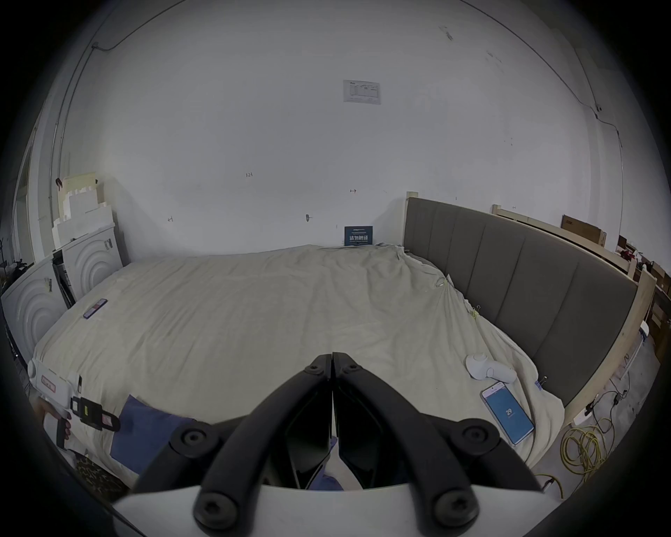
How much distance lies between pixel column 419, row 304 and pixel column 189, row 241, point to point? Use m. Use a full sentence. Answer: distance from pixel column 419, row 304 to pixel column 189, row 241 is roughly 1.404 meters
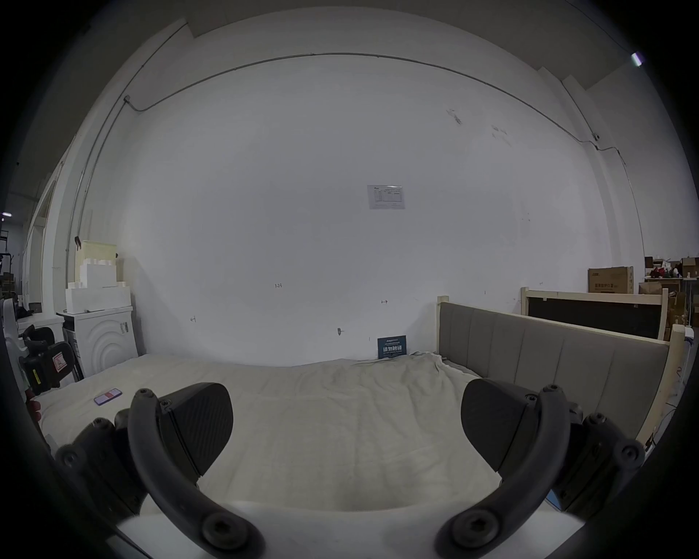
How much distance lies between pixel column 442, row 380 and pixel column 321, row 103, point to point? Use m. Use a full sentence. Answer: distance from pixel column 442, row 380 to pixel column 321, row 103 is roughly 1.903 meters
